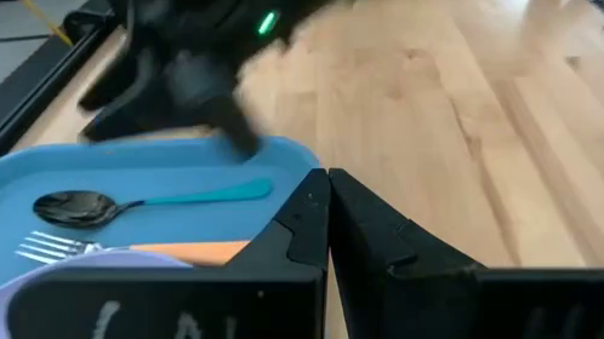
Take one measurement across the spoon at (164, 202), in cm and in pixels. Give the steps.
Physical span ~ 19.6 cm
Edge pixels: (35, 211), (261, 197)
Span in the image = sqrt((261 - 35)**2 + (211 - 197)**2) = 226 px
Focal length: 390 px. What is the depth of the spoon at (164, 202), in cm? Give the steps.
Distance = focal length * physical span / span in the image = 390 * 19.6 / 226 = 33.8 cm
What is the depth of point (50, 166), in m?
0.400
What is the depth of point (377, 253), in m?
0.062
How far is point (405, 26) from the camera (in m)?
0.558
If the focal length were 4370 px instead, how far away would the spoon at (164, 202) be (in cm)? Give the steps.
Distance = focal length * physical span / span in the image = 4370 * 19.6 / 226 = 379.0 cm
